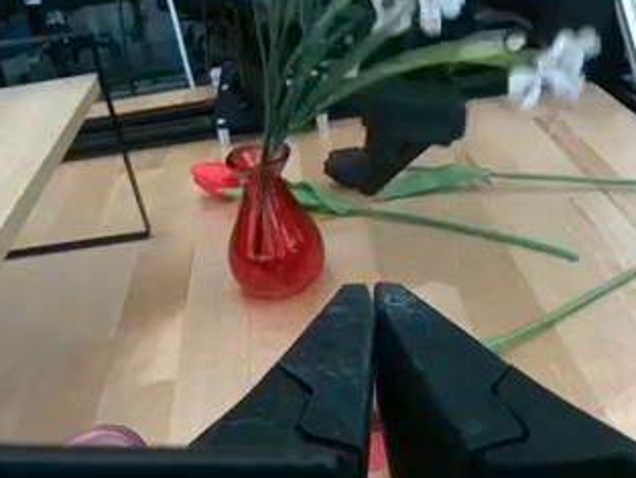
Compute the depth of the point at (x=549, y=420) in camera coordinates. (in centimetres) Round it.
The depth is 6 centimetres.
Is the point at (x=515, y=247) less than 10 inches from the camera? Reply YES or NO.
NO
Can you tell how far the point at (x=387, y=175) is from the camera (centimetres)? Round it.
About 49 centimetres from the camera.
